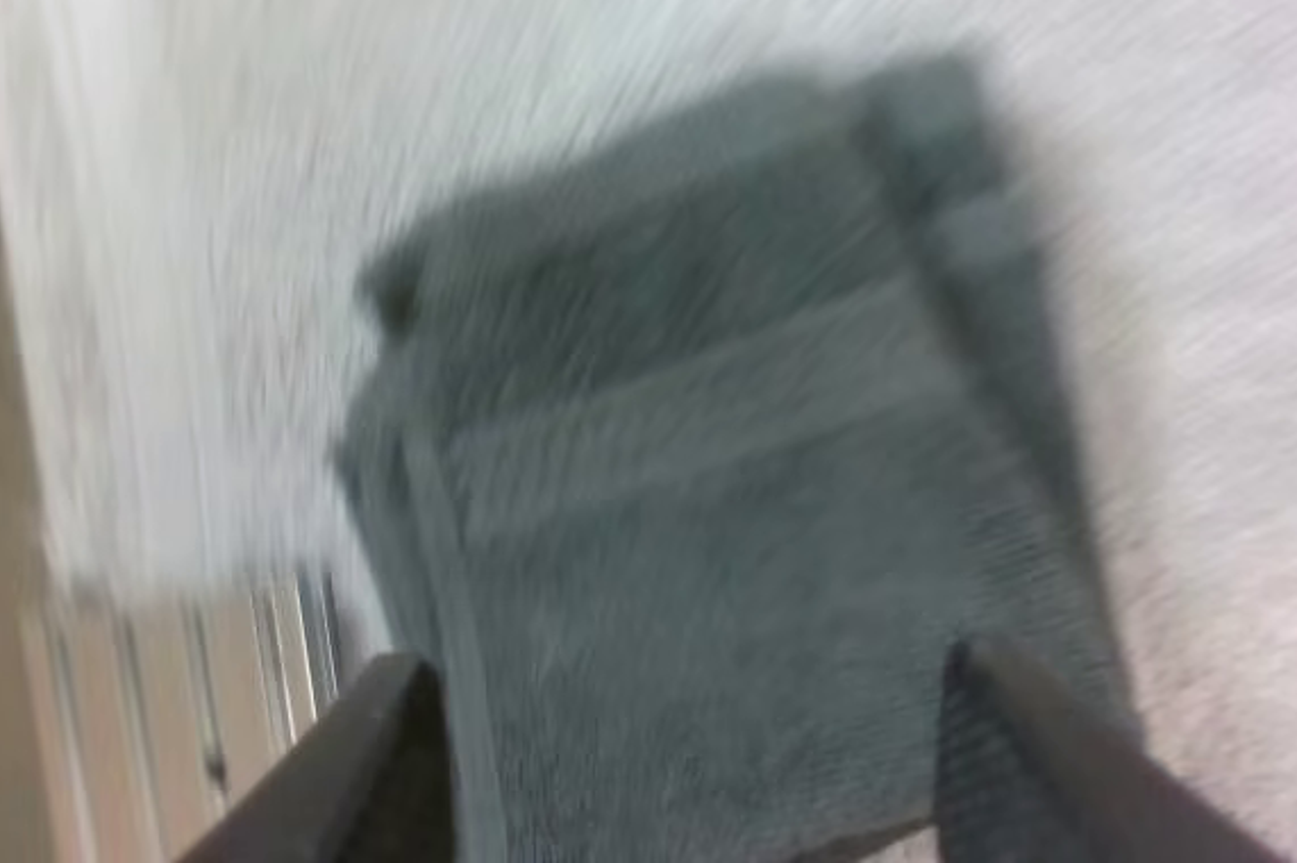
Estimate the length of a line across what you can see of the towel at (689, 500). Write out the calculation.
Actual span ≈ 15.3 cm
Edges: (385, 597), (1058, 383)
Span in the image = √((1058 - 385)² + (597 - 383)²) = 706 px
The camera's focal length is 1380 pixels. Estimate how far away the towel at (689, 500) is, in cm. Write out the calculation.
Distance from the camera = focal length · actual span / span in the image = 1380 · 15.3 / 706 = 29.9 cm
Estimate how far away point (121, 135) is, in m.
0.318
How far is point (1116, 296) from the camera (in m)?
0.298
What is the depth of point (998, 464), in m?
0.265
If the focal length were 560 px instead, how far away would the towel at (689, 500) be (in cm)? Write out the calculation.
Distance from the camera = focal length · actual span / span in the image = 560 · 15.3 / 706 = 12.1 cm
